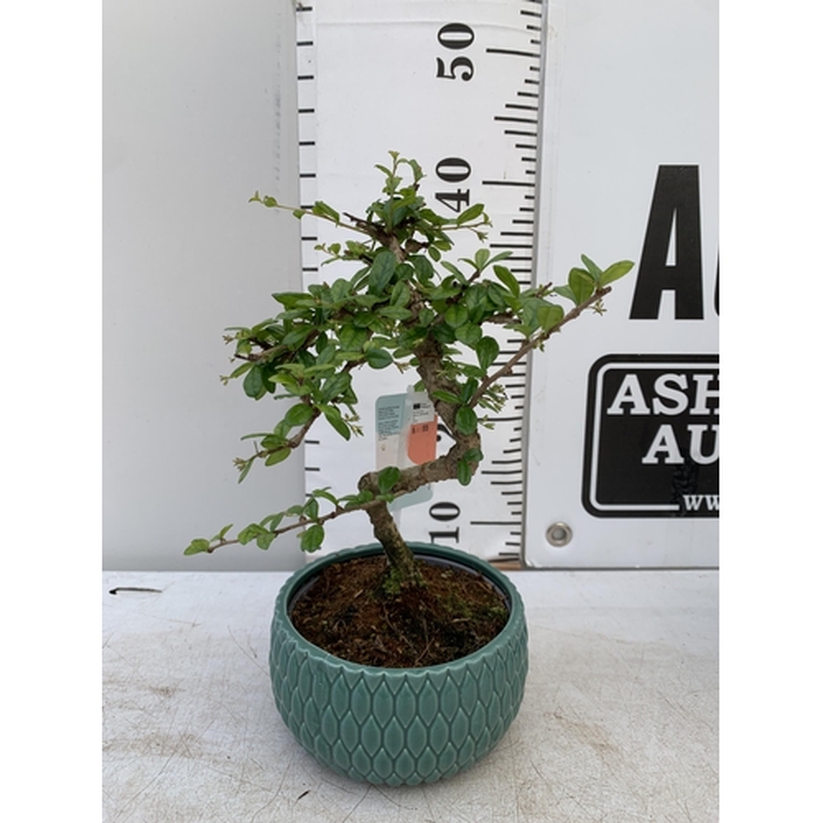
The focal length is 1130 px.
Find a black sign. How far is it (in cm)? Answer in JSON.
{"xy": [652, 437], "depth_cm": 117.1}
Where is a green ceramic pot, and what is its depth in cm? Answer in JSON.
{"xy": [397, 698], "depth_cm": 79.8}
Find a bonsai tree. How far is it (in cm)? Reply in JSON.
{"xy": [399, 336], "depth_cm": 78.8}
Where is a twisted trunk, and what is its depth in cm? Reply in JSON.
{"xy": [418, 473], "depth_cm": 86.5}
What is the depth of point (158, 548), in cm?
118.6
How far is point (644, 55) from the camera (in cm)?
108.1
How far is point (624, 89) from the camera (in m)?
1.087
